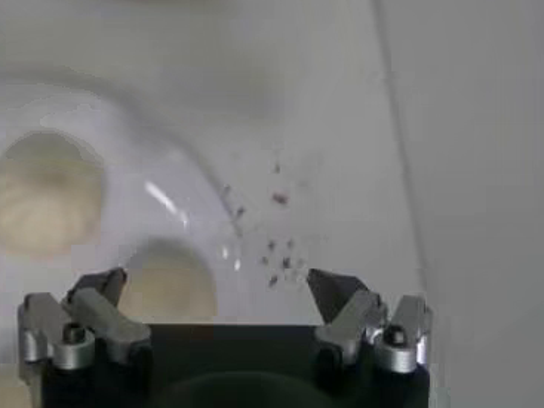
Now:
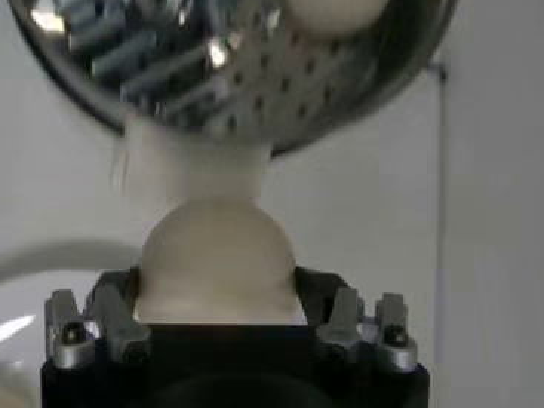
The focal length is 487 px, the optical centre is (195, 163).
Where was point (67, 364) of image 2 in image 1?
on the gripper
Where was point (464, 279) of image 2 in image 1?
[446, 83]
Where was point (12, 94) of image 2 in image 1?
out of view
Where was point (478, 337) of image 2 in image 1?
[470, 134]
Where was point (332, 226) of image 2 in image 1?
[310, 34]
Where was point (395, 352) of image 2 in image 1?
on the gripper
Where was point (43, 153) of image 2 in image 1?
out of view
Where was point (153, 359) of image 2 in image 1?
on the gripper
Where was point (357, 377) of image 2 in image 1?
on the gripper
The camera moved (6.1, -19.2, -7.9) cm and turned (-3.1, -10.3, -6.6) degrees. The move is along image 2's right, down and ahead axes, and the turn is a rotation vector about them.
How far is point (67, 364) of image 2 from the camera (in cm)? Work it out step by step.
Match in image 1: it moves with the camera, so can't triangulate
Estimated depth ≈ 14.1 cm
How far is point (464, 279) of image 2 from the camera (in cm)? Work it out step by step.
Match in image 1: (446, 83)
Lens distortion: small
With the camera's turn undone = (446, 83) rotated by (3.1, 10.3, 6.6) degrees = (583, 83)
Shift in y = 83 - 279 = -196 px
Pixels from centre = 83 - 163 = -80 px
Depth = (focal length * move down - pixels from centre * move ahead) / shift = (487 * (-19.2) - (-80) * (-7.9)) / (-196) = (-9350.4 - 632) / (-196) = -9982.4 / (-196) = 50.9 cm
